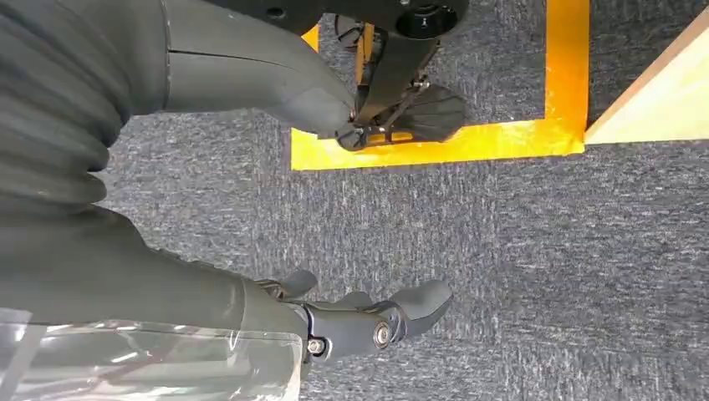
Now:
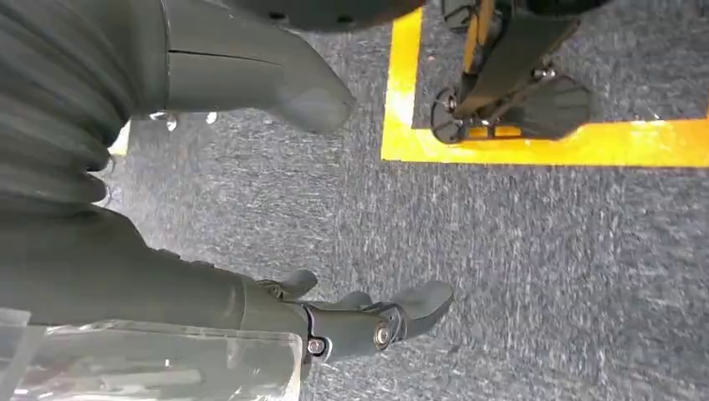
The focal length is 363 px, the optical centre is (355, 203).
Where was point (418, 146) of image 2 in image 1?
[325, 155]
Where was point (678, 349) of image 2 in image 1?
[547, 302]
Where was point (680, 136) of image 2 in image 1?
[530, 133]
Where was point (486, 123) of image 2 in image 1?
[382, 129]
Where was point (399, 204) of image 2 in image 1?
[312, 211]
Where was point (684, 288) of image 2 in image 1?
[545, 253]
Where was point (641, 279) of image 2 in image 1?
[516, 250]
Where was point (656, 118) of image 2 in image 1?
[512, 119]
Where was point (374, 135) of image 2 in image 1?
[283, 148]
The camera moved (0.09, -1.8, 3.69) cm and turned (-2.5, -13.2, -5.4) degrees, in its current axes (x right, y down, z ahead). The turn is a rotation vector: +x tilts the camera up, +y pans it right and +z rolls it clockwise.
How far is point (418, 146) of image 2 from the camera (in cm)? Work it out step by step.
In image 1: (325, 155)
Lens distortion: small
Without the rotation = (325, 155) rotated by (2.5, 13.2, 5.4) degrees = (415, 140)
Parallax in y = 140 - 146 = -6 px, too small to triangulate
Depth ≈ 65.8 cm
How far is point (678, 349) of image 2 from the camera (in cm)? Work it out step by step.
In image 1: (547, 302)
Lens distortion: small
Without the rotation = (547, 302) rotated by (2.5, 13.2, 5.4) degrees = (656, 325)
Parallax in y = 325 - 349 = -24 px
Pixels from centre = 325 - 203 = 122 px
Depth = (focal length · move down - pixels from centre · move ahead) / parallax = (363 · (-1.8) - 122 · 3.69) / (-24) = (-653.4 - 450.18) / (-24) = -1103.58 / (-24) = 46.0 cm
